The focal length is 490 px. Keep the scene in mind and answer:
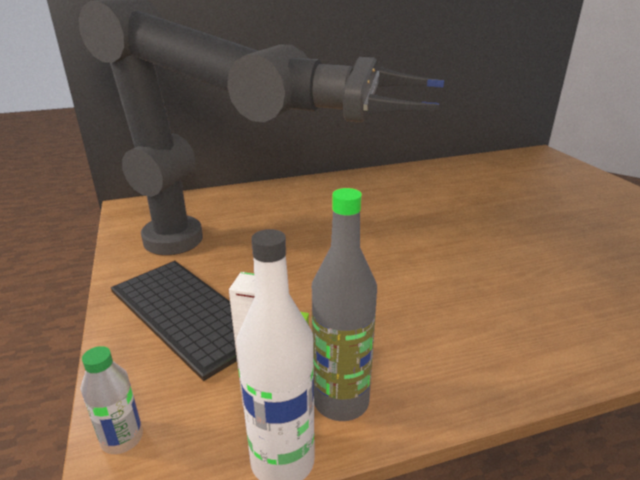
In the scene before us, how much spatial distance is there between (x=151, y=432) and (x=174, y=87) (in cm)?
80.7

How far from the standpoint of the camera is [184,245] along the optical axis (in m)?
0.975

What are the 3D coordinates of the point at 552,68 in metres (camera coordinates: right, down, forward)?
(0.676, -0.498, 1.433)

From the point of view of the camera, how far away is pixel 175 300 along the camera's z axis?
0.816 meters

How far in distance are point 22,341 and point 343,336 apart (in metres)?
1.592

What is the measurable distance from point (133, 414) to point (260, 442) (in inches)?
6.76

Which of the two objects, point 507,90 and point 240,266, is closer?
point 240,266

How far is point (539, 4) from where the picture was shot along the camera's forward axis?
1.324 metres

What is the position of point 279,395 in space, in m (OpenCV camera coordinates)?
(-0.040, 0.151, 0.470)

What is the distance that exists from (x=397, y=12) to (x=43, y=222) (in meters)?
2.124

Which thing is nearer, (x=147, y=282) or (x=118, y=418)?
(x=118, y=418)

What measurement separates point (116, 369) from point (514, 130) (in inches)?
52.95

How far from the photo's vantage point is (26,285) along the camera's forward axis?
6.555ft

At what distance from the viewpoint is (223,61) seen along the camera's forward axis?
0.722m

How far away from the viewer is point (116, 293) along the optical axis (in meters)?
0.843

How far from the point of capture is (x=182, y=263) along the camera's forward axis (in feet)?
3.114

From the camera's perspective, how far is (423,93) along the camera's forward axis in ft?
4.400

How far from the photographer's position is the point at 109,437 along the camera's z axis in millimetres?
562

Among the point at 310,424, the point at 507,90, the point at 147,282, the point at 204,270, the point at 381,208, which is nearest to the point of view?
the point at 310,424

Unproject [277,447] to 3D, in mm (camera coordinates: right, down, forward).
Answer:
(-45, 218, 507)

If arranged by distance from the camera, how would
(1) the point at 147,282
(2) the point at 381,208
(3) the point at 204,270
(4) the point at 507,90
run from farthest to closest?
(4) the point at 507,90 > (2) the point at 381,208 > (3) the point at 204,270 > (1) the point at 147,282

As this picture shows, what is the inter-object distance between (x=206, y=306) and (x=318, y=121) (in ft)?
2.186

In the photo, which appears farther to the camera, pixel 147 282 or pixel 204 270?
pixel 204 270
